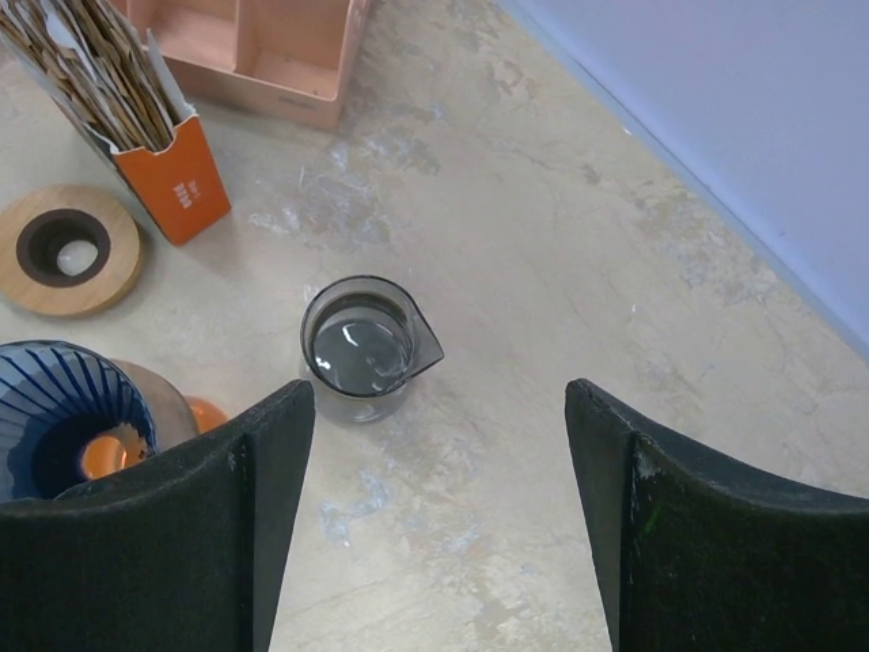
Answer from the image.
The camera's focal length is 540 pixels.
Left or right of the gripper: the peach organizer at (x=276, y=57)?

Left

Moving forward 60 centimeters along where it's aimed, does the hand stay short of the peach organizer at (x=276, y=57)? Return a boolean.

False

